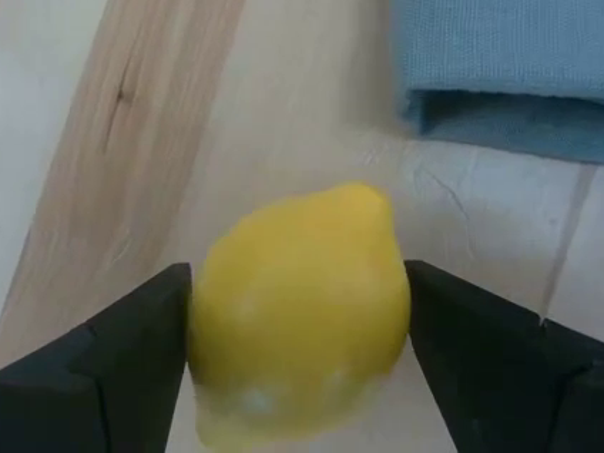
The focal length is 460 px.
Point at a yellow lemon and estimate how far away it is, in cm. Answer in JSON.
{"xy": [294, 302], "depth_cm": 7.5}
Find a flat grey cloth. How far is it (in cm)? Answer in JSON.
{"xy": [550, 39], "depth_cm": 8.5}
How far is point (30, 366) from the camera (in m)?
0.060
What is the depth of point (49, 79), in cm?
13.1
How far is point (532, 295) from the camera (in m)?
0.110
